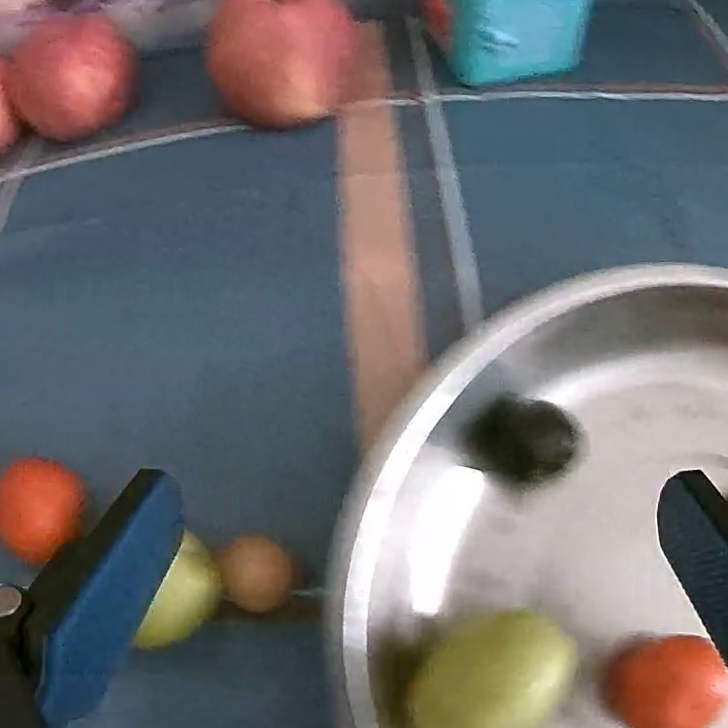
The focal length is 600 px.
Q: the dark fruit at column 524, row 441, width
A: 0.03 m.
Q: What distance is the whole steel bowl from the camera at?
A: 0.21 m.
